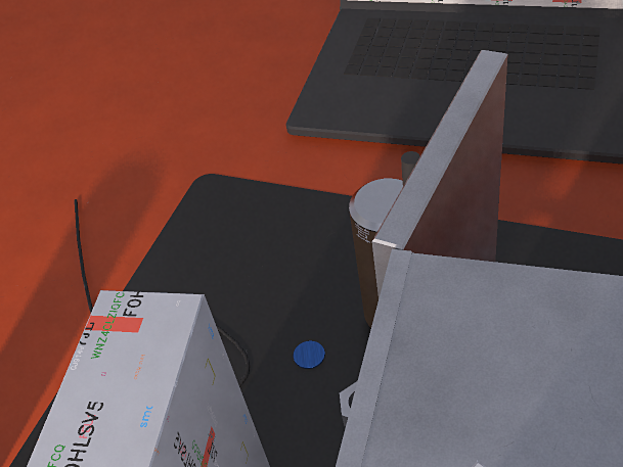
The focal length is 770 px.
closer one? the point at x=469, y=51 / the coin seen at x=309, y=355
coin seen at x=309, y=355

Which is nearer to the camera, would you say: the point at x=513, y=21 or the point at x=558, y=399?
point at x=558, y=399

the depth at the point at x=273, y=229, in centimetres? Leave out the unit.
72.5

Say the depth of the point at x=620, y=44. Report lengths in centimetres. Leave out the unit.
82.6

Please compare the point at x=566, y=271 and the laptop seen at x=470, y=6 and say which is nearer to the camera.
point at x=566, y=271

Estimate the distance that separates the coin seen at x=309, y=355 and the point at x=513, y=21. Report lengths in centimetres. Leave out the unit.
48.7

